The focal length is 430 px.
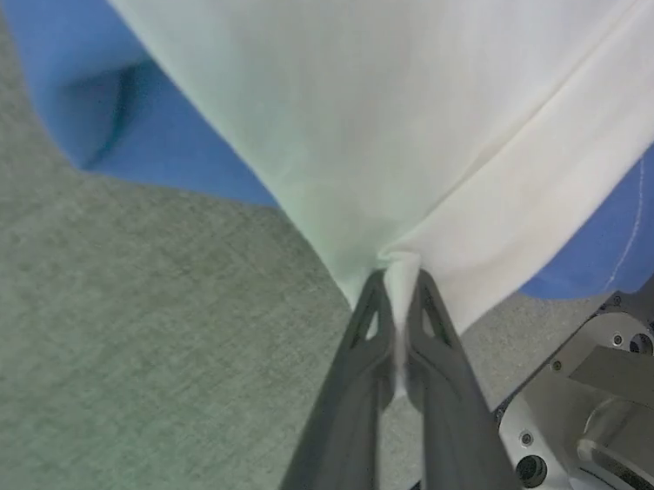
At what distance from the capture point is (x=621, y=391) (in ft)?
0.89

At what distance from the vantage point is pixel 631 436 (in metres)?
0.24

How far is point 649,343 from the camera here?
339 mm

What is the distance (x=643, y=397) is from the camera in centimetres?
25.2
